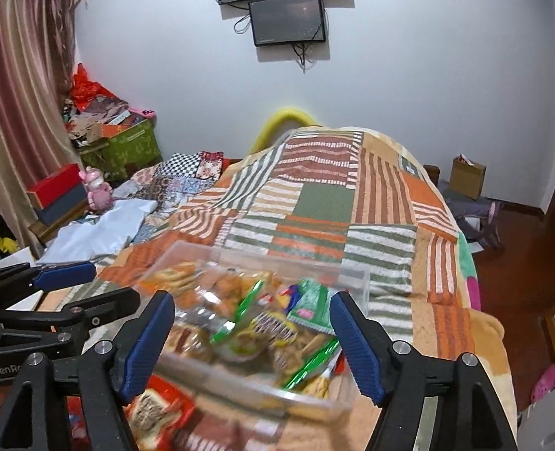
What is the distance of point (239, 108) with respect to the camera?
4.907 ft

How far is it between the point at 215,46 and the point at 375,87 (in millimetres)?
968

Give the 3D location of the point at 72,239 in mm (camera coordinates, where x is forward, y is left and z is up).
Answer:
(713, 734, -45)

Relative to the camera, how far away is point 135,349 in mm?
68

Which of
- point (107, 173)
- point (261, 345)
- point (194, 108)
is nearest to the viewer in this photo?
point (261, 345)

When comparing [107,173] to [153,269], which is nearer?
[153,269]

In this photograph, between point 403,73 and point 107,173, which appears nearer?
point 403,73

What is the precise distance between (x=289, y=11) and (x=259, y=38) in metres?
0.230

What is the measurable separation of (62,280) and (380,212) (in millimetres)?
483

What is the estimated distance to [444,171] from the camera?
140.9 centimetres

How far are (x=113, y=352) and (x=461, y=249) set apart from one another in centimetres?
53.5

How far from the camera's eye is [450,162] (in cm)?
136.2

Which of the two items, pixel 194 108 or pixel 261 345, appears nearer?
pixel 261 345

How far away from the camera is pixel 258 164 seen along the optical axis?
2.092ft

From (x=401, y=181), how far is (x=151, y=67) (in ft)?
5.694

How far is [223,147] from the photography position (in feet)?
5.520

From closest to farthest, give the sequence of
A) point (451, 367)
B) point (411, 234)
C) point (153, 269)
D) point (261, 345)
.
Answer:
point (451, 367)
point (261, 345)
point (153, 269)
point (411, 234)

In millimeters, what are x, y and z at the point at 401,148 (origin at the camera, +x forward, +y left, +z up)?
(708, -387, 236)

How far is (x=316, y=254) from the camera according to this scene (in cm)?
39.8

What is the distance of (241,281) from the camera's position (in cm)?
27.7

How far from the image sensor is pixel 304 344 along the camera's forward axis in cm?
20.7

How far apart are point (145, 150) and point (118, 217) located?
966 millimetres

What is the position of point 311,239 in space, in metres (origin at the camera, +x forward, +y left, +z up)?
(0.414, -0.056, -0.023)
